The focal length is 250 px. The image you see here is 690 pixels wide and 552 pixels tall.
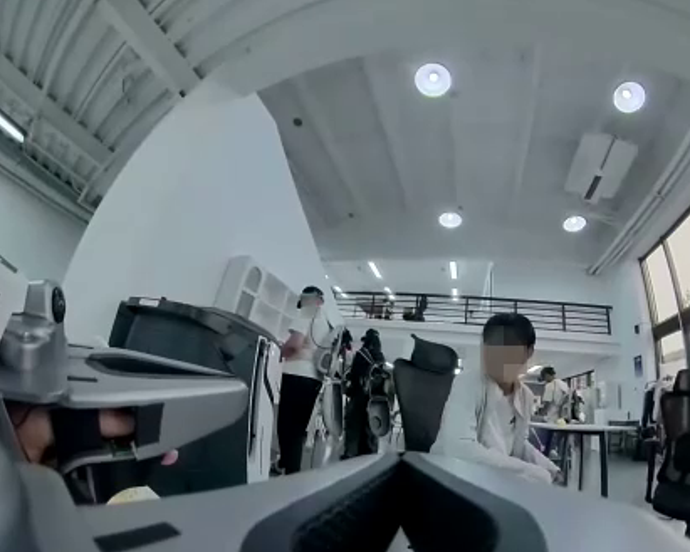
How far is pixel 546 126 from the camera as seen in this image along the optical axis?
3.504m

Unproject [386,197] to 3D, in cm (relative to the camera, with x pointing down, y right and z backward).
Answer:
(-207.1, 103.6, -652.8)

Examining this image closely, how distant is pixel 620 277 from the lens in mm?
3804

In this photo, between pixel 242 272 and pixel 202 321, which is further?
pixel 242 272

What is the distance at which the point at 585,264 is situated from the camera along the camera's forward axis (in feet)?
15.295

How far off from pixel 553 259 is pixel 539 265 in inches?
15.38

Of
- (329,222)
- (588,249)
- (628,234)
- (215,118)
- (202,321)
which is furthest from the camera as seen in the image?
(329,222)

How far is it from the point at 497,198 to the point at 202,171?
5.749 meters

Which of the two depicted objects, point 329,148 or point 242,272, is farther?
point 329,148

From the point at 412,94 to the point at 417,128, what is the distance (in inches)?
27.46

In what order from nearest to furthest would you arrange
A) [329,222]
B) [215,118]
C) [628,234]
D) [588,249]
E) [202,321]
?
[202,321] → [215,118] → [628,234] → [588,249] → [329,222]

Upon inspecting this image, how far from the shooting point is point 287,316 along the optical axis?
10.227 feet

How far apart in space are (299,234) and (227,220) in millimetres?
1283

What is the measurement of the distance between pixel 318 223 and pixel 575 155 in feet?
22.592

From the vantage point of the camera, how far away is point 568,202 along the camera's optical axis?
14.377ft

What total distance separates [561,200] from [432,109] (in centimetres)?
347.7

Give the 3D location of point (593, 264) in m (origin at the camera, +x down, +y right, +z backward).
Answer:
(-0.597, 6.086, -4.518)

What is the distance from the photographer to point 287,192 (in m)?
3.415

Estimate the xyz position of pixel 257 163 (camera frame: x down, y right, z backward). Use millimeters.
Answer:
(-1278, -1004, -2858)

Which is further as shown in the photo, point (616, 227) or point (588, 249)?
point (588, 249)

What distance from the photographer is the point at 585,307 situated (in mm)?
4309

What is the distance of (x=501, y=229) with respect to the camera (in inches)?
226.67

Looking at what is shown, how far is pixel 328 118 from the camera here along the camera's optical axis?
16.668 ft
